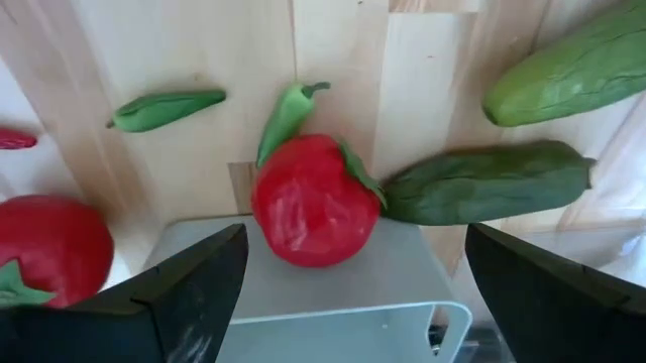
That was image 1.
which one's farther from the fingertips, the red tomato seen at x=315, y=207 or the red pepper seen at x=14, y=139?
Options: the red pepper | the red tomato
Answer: the red pepper
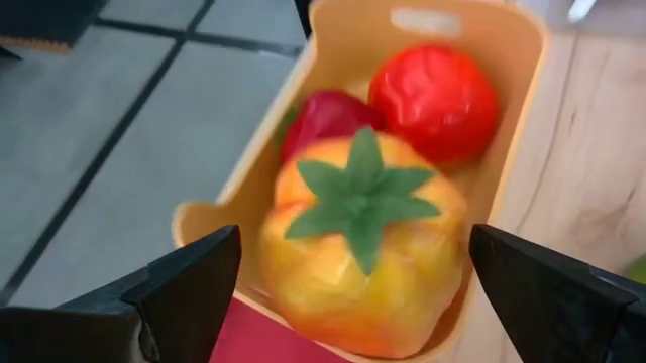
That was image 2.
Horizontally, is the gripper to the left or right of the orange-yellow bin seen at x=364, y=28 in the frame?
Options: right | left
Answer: left
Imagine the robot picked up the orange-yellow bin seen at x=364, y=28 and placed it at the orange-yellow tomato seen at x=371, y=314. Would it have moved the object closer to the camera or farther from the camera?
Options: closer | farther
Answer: closer
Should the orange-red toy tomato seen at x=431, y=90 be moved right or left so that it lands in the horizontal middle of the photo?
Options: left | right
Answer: left
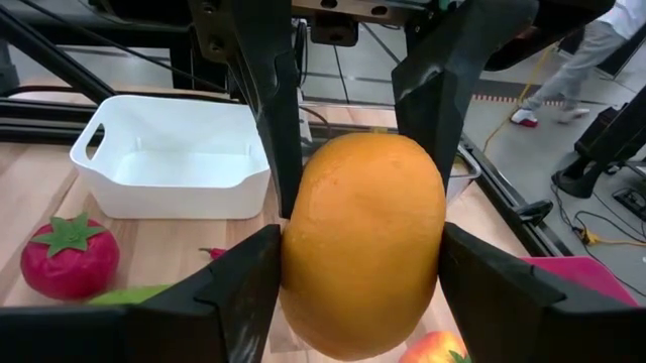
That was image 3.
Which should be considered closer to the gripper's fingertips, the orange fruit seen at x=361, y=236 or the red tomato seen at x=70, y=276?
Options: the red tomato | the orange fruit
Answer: the orange fruit
